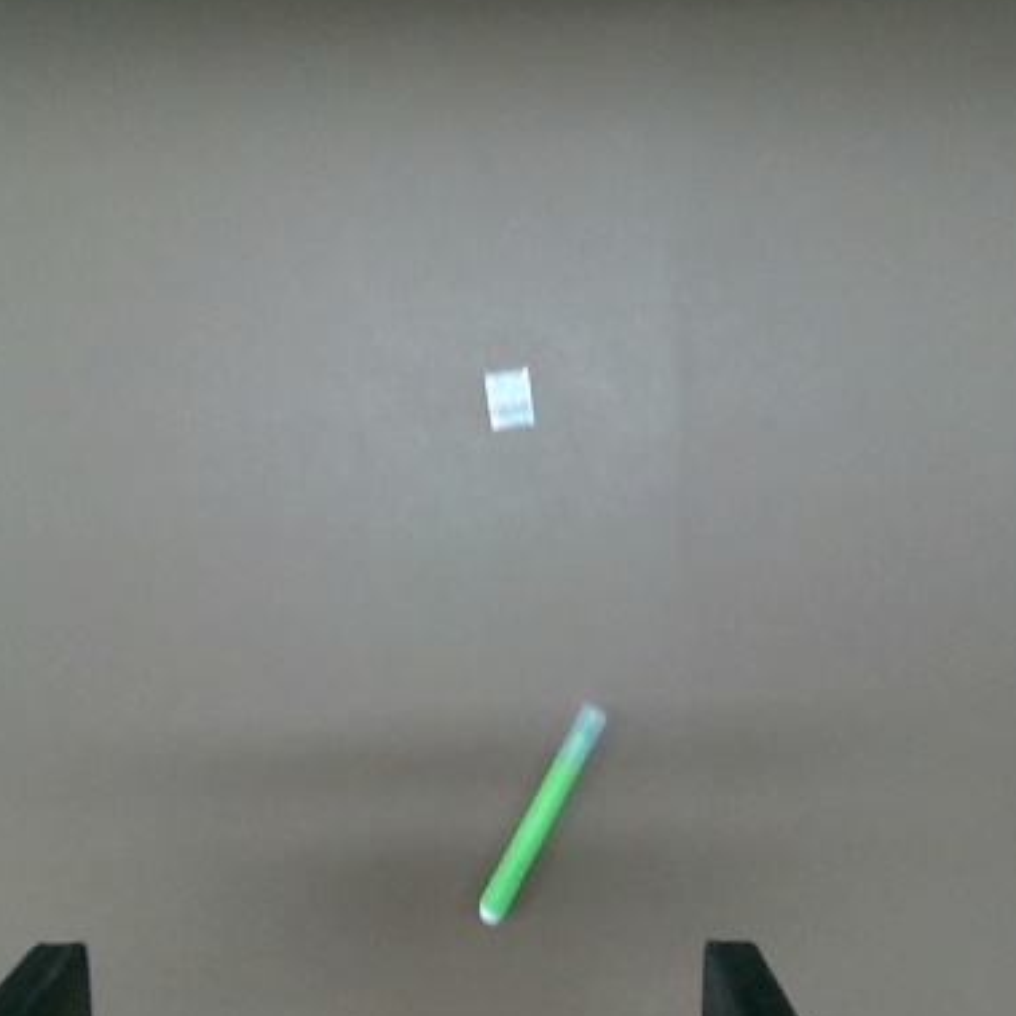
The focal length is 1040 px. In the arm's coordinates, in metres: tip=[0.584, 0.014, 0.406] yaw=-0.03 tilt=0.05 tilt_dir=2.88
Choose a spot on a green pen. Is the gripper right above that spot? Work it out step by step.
Green pen: pixel (542, 816)
Going straight down, the gripper lands at: (482, 626)
Error right in the image ≈ 0.032 m
Error up in the image ≈ -0.104 m
Image right, in the arm's axes = (cos(yaw), sin(yaw)) = (cos(-0.03), sin(-0.03)) = (1.000, -0.030)
Image up, in the arm's axes = (-sin(yaw), cos(yaw)) = (0.030, 1.000)
Move = error right × image right + error up × image up = 0.032 × (1.000, -0.030) + (-0.104) × (0.030, 1.000) = (0.029, -0.105) m
Target = tip + move = (0.584, 0.014) + (0.029, -0.105) = (0.613, -0.091) m
Length of the move = √(0.029² + (-0.105)²) = 0.109 m
Lined up (within 0.02 m)? 0.109 ≥ 0.02, so no
